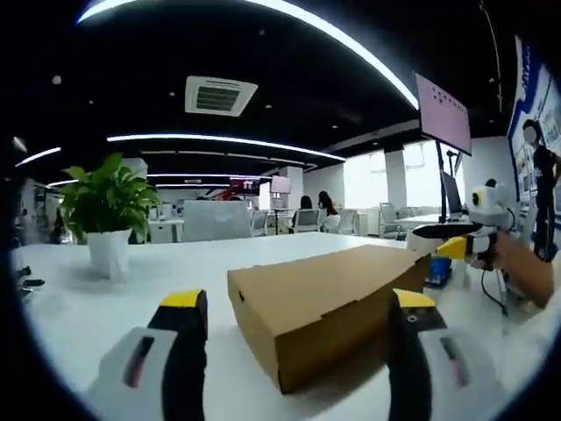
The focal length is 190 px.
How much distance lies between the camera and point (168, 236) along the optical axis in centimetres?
235.0

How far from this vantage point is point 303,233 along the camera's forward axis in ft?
4.094

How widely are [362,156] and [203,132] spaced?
434.5cm

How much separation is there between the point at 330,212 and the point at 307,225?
48.1 cm

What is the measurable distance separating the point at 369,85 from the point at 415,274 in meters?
3.035

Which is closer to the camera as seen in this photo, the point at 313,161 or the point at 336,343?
the point at 336,343

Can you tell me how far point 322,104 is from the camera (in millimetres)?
2832

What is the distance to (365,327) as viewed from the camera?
0.503 feet

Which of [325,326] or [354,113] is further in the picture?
[354,113]

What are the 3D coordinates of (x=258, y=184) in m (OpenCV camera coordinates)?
(-0.714, -0.570, 3.628)

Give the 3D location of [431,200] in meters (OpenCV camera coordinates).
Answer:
(3.238, -0.297, 3.436)

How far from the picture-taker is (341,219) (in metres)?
2.987

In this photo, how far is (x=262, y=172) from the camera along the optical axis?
19.740ft

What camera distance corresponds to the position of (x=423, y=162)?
358.3 cm

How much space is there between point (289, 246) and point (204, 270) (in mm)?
432

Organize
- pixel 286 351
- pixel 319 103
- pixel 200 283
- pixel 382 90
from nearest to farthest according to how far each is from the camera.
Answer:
pixel 286 351 → pixel 200 283 → pixel 382 90 → pixel 319 103

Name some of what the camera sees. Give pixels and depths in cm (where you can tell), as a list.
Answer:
- potted green plant [105, 210]
- white table [79, 316]
- brown cardboard shoe box [325, 303]: 14.5 cm

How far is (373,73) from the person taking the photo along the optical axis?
187.3 centimetres
